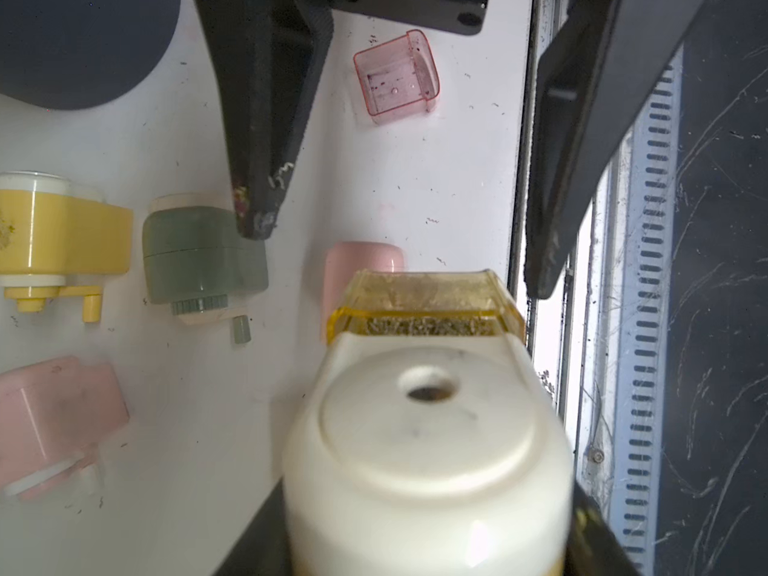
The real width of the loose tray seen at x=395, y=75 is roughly 2.6 inches.
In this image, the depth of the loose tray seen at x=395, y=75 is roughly 13.7 inches.
